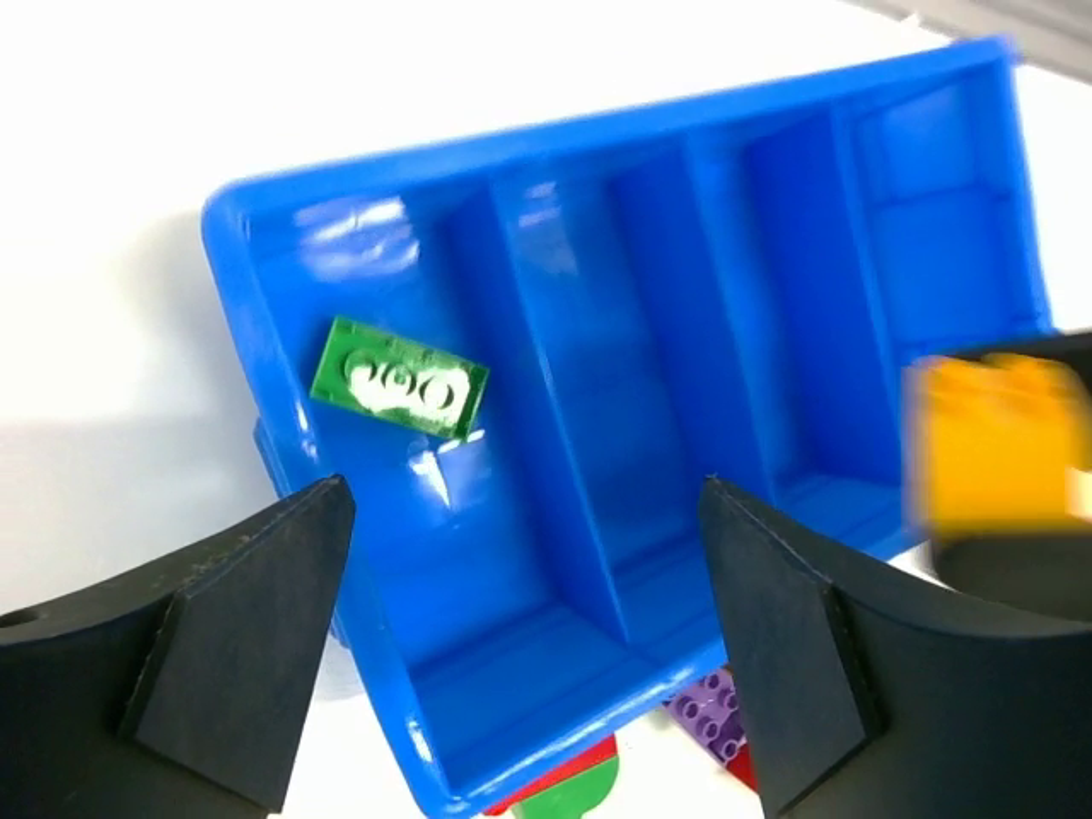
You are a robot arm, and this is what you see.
Input: Would the green brick @ (377, 374) have to move leftward in the image to sit directly above or below the yellow lego @ (999, 427)? Return JSON.
Output: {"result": "no"}
Input: Suppose two copies of the green brick @ (377, 374) slid sideways at the same speed in opposite directions. Which way, left or right, is the one that exits the photo last going? Return JSON.
Output: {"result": "right"}
Input: Does the green brick @ (377, 374) fail to be farther from the lens than the yellow lego @ (999, 427)? Return JSON.
Output: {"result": "no"}
